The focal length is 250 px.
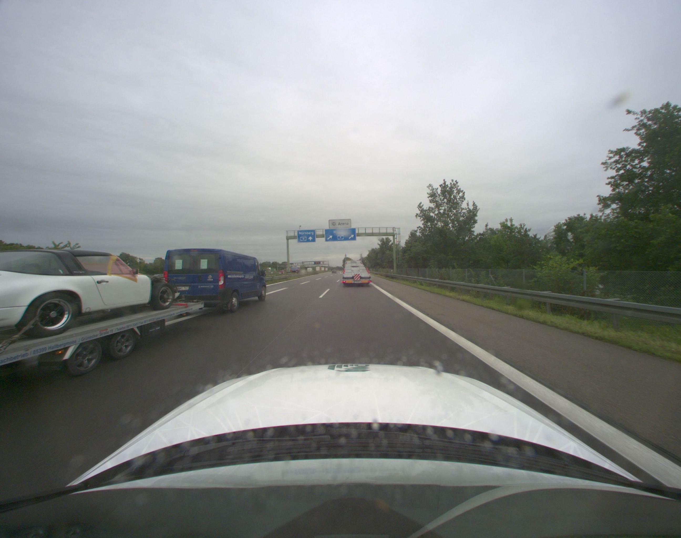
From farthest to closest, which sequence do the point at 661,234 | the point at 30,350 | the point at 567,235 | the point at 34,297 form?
the point at 567,235 > the point at 661,234 > the point at 34,297 > the point at 30,350

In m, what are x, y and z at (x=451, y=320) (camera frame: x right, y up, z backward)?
(3.08, -1.50, -7.37)

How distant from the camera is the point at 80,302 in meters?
3.99

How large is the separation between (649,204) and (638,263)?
2.97 metres

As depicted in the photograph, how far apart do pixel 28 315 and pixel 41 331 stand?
67 centimetres

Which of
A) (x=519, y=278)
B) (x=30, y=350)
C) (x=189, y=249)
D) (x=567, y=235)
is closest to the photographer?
(x=30, y=350)

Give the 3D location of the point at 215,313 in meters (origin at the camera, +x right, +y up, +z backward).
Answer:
(-4.05, -1.41, -7.96)

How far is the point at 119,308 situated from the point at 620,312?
399 inches

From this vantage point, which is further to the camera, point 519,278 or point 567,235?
point 567,235

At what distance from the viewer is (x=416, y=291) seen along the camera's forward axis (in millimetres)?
16639

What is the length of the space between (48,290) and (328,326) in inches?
198

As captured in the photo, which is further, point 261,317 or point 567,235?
point 567,235

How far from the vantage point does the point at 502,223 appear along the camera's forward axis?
27.5 metres

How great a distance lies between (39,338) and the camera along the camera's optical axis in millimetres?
3421

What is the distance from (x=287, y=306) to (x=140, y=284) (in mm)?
4885

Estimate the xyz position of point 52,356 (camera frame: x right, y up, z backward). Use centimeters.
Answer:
(-386, -115, -335)

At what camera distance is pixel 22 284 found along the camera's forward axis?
3.28 m

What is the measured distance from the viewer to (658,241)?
33.0 feet

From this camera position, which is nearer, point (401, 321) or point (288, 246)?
point (401, 321)

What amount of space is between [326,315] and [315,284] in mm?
16760

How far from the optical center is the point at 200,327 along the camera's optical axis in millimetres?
6832

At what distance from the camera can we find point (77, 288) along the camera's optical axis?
3.93 meters

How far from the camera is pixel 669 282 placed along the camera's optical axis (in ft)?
39.0
